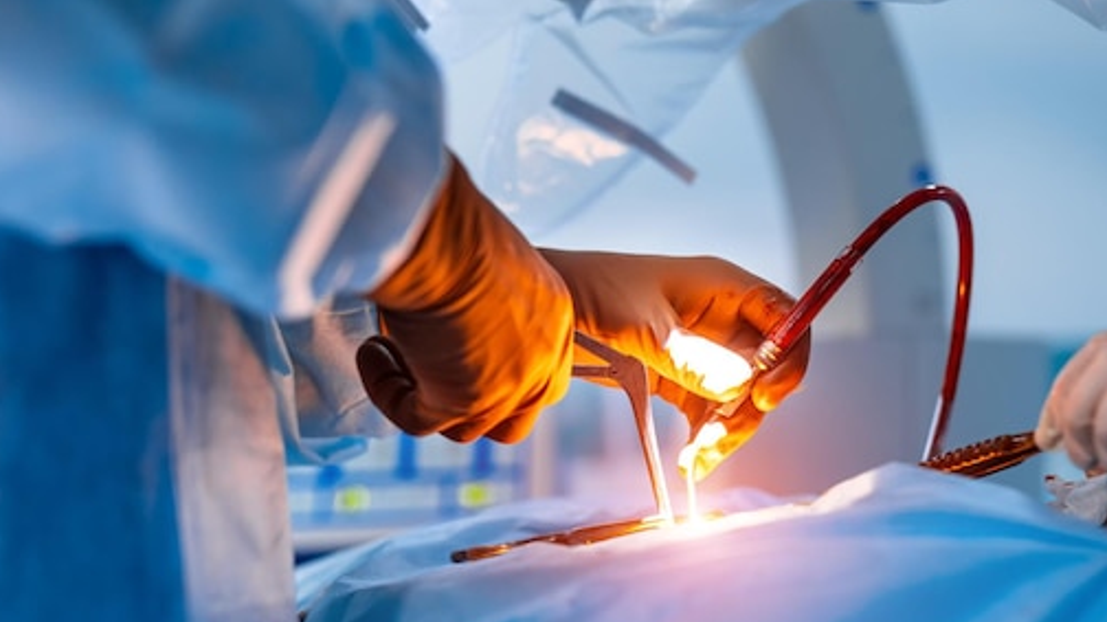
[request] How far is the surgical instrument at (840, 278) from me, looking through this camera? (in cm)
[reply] That's 95.9 cm.
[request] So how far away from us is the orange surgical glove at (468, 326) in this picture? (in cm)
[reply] 81.0 cm from the camera.
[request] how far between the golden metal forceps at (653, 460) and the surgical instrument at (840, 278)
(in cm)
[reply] About 15.0 cm apart.
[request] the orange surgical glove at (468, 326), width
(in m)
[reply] It's about 0.093 m across.
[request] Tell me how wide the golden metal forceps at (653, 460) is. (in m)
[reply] I'd say 0.091 m.
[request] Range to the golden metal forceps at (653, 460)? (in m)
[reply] I'd say 0.974 m.
